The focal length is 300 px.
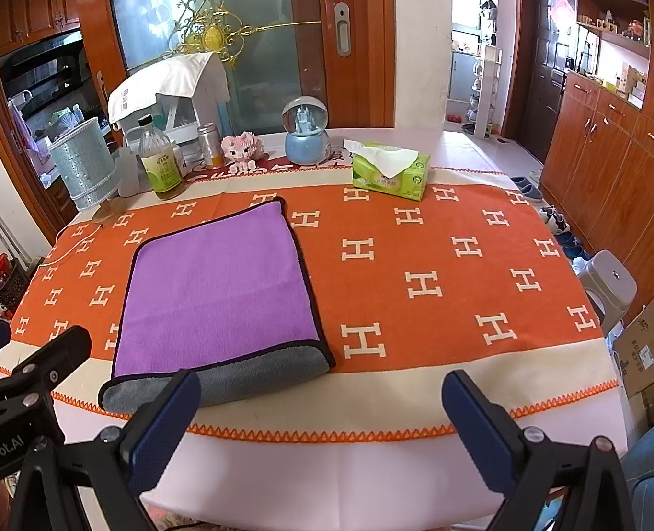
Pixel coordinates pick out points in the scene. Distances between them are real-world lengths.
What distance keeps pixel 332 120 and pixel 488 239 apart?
0.594m

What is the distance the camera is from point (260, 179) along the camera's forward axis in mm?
601

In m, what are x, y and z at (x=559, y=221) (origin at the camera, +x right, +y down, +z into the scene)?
(1.525, -0.319, 1.468)

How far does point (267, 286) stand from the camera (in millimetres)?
389

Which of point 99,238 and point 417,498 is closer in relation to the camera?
point 417,498

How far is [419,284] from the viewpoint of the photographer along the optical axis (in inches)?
15.04

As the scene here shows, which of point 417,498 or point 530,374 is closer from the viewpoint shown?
point 417,498

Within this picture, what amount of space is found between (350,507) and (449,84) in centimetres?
95.3

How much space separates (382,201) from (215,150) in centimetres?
42.1

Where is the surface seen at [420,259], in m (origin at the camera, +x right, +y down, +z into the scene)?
(0.137, -0.010, 0.413)

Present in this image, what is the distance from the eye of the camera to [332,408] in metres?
0.277

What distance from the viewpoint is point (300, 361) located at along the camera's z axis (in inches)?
11.62

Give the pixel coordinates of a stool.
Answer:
(608, 283)

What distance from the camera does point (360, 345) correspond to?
0.326 meters

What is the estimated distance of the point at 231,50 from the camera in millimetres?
633

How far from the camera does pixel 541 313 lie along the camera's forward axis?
33.2 cm

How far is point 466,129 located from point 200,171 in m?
3.071

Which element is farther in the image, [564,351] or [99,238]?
[99,238]
